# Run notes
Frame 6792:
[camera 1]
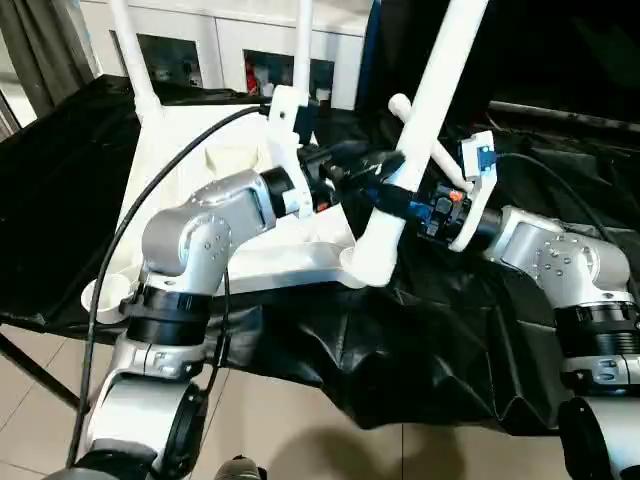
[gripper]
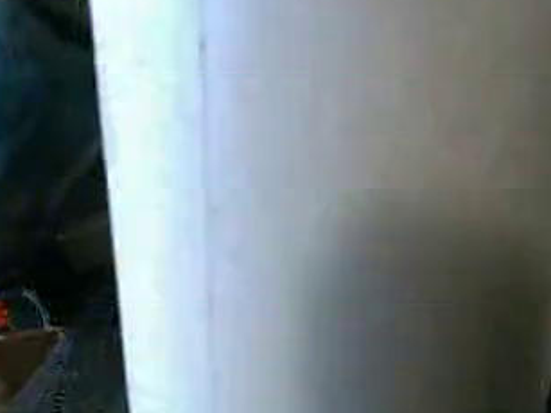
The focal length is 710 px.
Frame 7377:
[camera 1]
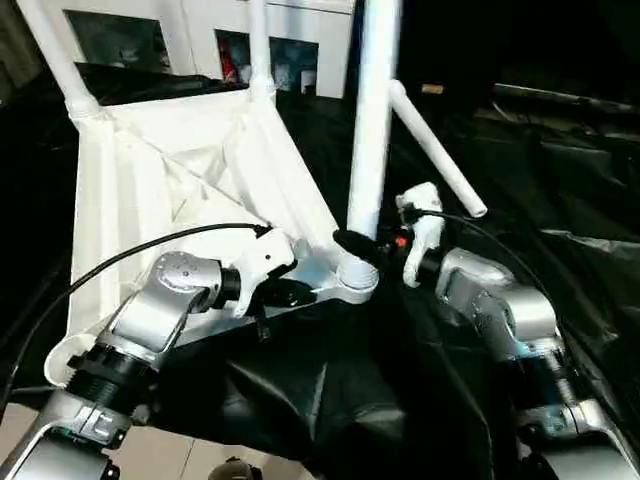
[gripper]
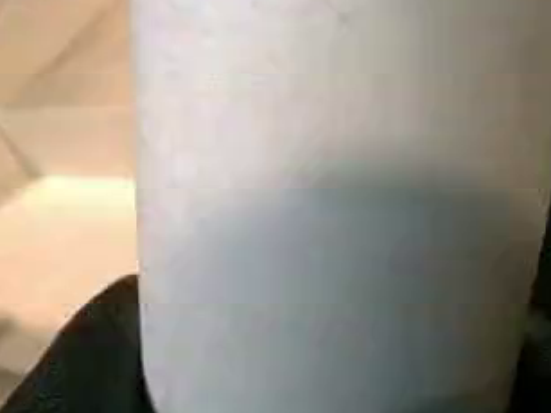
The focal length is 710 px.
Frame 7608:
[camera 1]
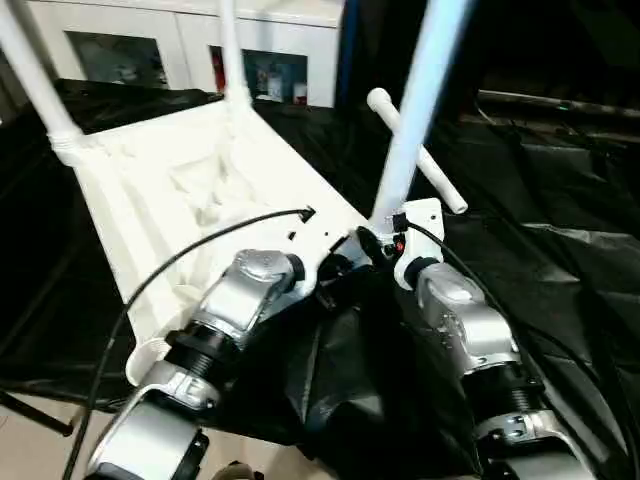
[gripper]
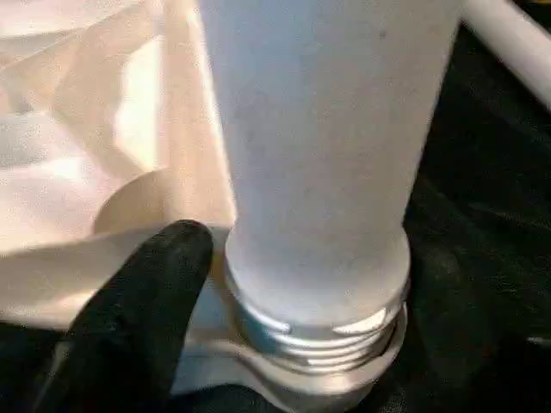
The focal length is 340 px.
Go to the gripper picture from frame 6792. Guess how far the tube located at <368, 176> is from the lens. Somewhere near 0.050 metres.
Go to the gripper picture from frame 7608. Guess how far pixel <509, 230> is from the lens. Roughly 0.196 metres.
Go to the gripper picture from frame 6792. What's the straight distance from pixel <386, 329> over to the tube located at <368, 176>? About 0.012 metres apart.
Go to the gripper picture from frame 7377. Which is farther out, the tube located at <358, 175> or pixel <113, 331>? Farther: pixel <113, 331>
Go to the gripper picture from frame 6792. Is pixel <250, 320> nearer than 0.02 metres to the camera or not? No
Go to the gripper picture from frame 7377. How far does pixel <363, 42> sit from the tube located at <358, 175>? I'd say 0.011 metres.
